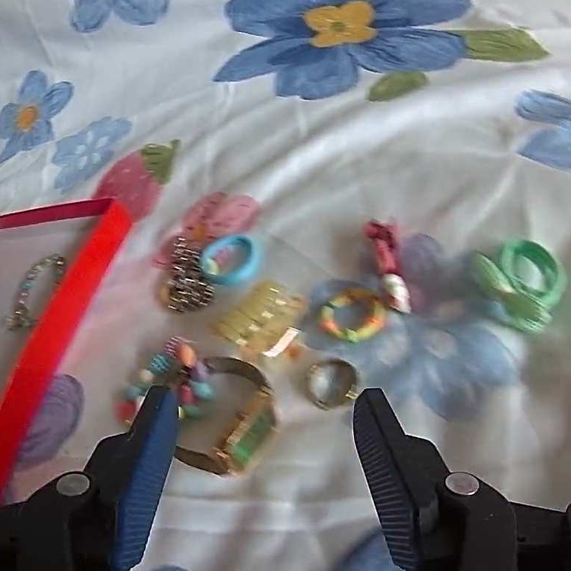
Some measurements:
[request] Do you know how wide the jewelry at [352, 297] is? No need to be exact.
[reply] About 32 millimetres.
